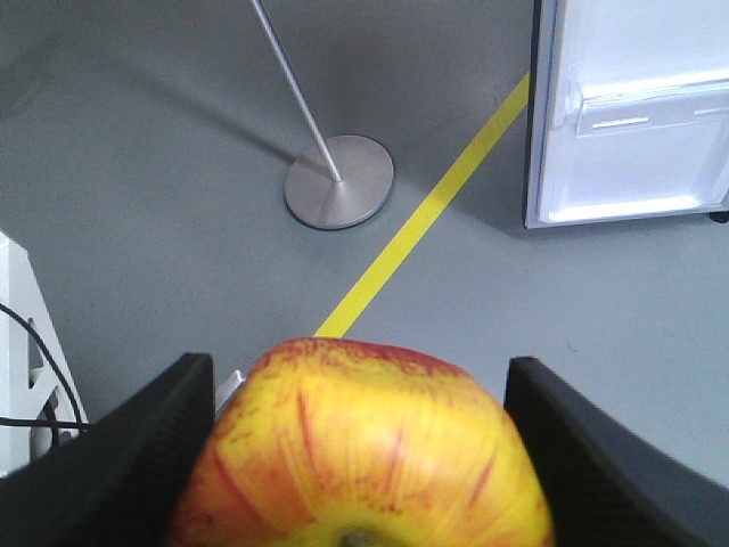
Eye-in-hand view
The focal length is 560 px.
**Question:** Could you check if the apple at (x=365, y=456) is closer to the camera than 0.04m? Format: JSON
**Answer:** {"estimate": false}

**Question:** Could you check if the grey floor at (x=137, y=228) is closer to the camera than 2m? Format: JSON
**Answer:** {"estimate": true}

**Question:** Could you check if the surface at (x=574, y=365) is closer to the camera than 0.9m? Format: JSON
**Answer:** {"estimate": false}

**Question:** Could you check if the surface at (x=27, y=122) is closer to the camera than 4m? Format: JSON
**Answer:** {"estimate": true}

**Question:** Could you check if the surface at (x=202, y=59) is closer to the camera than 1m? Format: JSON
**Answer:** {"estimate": false}

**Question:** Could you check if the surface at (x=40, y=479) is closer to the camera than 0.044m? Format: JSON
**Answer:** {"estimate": false}

